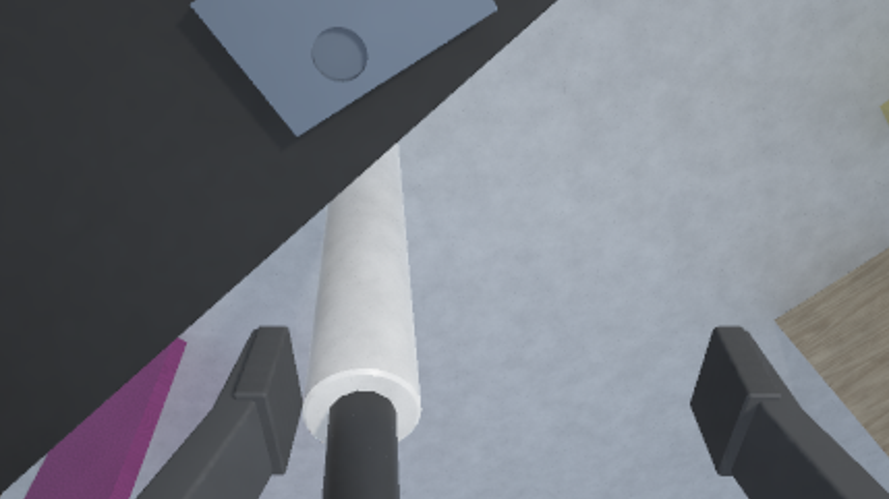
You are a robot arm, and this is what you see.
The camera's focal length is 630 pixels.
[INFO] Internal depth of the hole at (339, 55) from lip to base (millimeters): 6
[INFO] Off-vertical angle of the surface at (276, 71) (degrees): 90
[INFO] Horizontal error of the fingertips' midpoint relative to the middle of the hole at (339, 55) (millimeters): 44
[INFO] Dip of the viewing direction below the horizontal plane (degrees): 57
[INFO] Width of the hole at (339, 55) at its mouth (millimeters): 29
